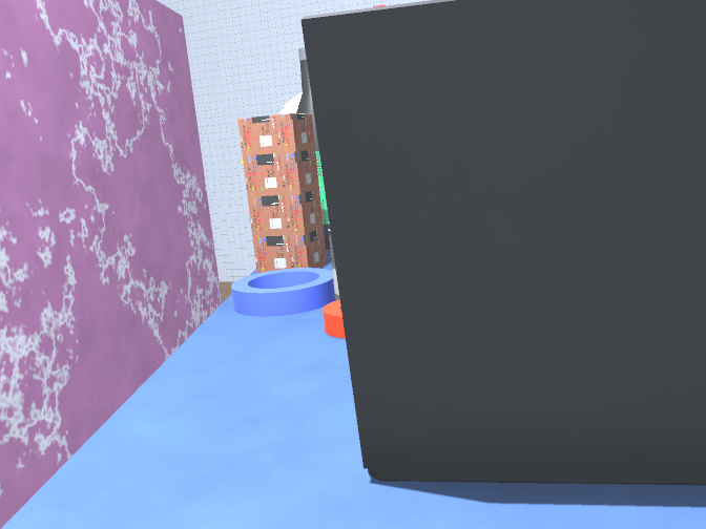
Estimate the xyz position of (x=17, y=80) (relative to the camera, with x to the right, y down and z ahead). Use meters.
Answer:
(-0.337, -0.185, 0.615)

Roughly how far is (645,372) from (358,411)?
12.4cm

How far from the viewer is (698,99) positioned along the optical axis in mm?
204

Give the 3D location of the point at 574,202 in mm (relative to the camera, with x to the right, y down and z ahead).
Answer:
(83, -23, 225)

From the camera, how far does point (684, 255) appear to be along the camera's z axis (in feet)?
0.74

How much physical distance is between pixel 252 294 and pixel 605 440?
396 mm

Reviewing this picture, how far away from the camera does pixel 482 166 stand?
0.23 meters

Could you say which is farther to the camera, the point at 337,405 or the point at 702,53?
the point at 337,405

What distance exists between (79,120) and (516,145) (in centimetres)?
65.5

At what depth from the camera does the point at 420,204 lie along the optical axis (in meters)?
0.23

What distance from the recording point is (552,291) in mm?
239

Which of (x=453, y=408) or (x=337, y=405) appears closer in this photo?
(x=453, y=408)

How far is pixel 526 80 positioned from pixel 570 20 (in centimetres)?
2.3

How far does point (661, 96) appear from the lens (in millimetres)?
206

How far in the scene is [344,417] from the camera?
36.2 centimetres

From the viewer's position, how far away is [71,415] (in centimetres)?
66.6
